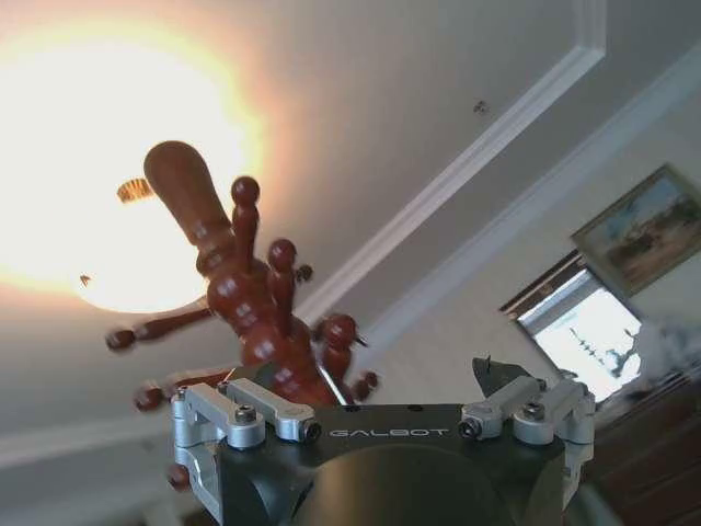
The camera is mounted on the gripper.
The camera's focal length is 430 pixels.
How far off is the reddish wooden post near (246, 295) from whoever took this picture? 48.5 cm.
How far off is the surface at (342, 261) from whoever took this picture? 298.5 cm.
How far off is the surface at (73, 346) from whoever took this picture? 213.5 cm.
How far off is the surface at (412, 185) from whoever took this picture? 272.1 cm.
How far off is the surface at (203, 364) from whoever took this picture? 300.2 cm.
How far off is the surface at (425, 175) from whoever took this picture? 270.7 cm.
